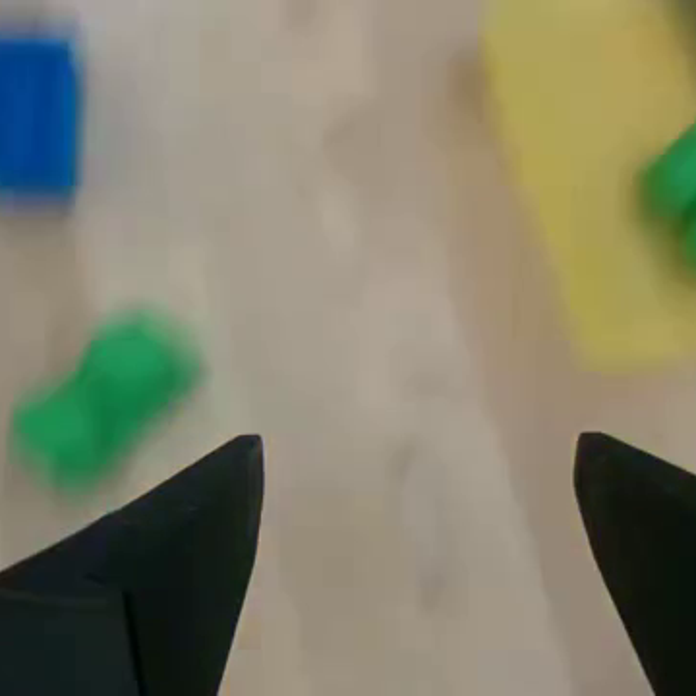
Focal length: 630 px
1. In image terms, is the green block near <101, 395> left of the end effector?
yes
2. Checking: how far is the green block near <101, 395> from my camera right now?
approximately 203 millimeters
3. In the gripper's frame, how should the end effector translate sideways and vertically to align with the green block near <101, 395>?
left 94 millimeters, then down 29 millimeters
